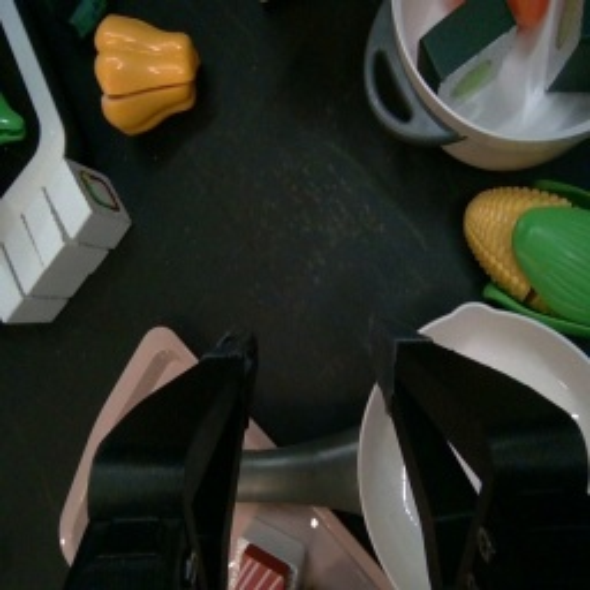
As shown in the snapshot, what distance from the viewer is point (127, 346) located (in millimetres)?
263

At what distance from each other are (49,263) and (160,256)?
0.236 feet

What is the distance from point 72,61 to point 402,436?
0.327m

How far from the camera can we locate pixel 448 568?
10.0 cm

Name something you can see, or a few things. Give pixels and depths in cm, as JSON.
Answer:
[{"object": "sushi roll", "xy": [95, 201], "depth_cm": 24.5}, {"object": "yellow pepper", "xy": [144, 74], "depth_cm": 22.8}, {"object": "corn cob", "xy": [526, 231], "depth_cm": 15.2}]

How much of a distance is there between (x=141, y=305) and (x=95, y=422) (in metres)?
0.069

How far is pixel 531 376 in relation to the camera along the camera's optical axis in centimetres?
17.7

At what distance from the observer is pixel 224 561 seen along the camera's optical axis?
0.105 meters

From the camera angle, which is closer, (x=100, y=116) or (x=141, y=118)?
(x=141, y=118)

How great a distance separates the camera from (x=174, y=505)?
73mm

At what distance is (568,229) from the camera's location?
0.483 feet

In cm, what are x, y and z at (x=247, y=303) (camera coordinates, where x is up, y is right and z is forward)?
(0.0, -3.1, 23.5)

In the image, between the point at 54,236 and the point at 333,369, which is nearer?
the point at 333,369

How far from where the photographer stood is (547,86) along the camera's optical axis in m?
0.184

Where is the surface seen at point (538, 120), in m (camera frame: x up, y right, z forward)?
(0.071, 0.127, 0.187)

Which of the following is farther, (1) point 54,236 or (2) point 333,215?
(1) point 54,236

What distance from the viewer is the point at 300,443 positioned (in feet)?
0.667

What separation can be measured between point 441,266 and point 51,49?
12.96 inches
